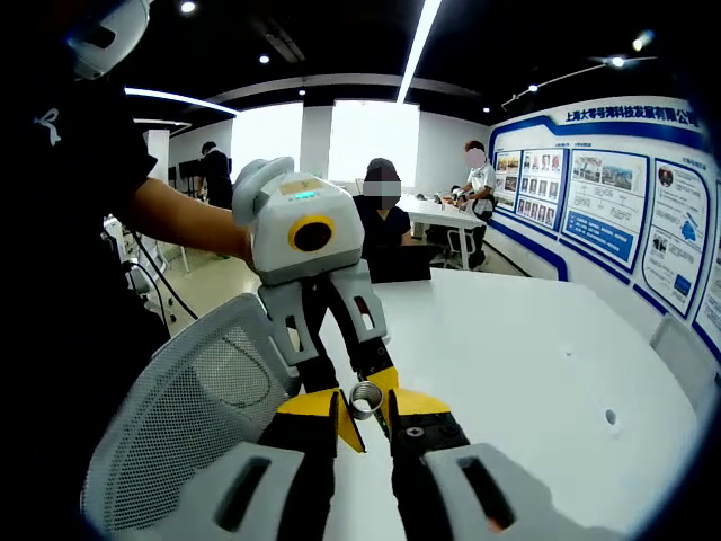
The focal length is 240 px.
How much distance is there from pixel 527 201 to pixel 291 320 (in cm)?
376.3

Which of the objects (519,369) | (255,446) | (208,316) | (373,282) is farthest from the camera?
(373,282)

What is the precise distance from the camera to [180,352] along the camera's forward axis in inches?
7.81

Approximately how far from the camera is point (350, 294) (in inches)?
6.58

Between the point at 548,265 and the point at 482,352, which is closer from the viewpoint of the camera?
the point at 482,352

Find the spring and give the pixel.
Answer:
(365,399)

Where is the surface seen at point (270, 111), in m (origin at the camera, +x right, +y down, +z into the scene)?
(-1.984, -3.563, 3.827)

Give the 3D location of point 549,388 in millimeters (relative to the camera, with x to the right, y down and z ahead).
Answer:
(357, 211, 320)

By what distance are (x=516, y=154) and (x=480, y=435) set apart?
417.9 cm

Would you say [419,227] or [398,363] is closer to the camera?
[398,363]

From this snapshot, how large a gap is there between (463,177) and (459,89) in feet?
5.978

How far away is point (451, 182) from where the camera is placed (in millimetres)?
4249

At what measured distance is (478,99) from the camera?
3016 millimetres

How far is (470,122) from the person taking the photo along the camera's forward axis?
371.1 cm

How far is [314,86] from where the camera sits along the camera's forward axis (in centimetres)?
320.4

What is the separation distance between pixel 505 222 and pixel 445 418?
4239mm

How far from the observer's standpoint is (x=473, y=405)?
0.312 meters

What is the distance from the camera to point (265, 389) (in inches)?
12.05
